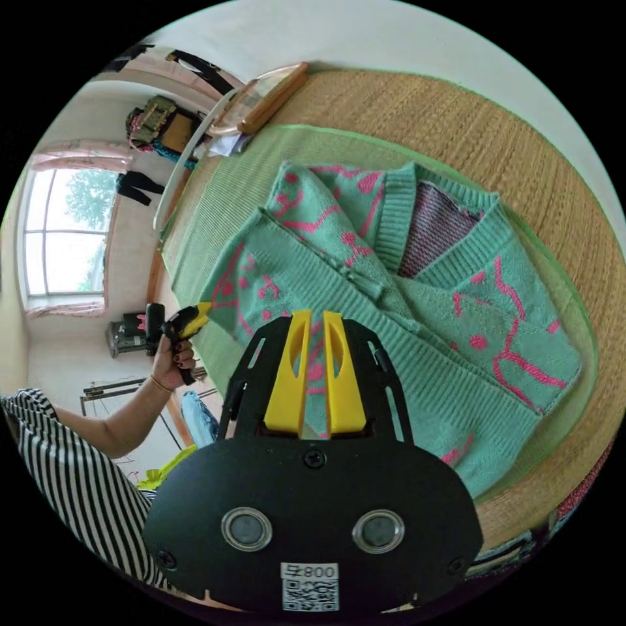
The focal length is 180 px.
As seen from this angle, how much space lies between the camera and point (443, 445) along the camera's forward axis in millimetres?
172

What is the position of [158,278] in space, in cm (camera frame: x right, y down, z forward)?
(-287.7, -73.1, 258.3)

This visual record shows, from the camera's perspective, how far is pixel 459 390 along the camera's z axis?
0.555 feet

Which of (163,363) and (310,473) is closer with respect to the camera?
(310,473)

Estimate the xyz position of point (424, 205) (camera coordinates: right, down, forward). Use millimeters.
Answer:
(151, -157, 198)

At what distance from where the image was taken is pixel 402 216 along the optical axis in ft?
0.710

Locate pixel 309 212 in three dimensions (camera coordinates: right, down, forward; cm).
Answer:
(-1.0, -17.0, 26.5)

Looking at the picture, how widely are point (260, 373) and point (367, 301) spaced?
6.79 inches

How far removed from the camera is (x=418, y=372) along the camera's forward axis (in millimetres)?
187

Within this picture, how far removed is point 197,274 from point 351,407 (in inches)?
24.82

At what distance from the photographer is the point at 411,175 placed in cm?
18.6

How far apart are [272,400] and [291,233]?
0.890ft

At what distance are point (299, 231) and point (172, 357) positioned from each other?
12.90 inches

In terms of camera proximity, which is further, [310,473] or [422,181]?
[422,181]

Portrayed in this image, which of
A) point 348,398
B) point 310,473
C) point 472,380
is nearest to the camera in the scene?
point 310,473

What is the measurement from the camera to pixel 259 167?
364 mm

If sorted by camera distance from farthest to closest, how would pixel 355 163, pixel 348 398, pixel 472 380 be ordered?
pixel 355 163 → pixel 472 380 → pixel 348 398

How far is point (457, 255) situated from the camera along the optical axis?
184 mm

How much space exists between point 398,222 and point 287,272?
184 millimetres

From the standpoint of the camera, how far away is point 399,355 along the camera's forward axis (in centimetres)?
19.6

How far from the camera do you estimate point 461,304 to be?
175 mm

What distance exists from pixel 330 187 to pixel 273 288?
197 mm

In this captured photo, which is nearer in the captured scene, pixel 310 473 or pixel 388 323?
pixel 310 473
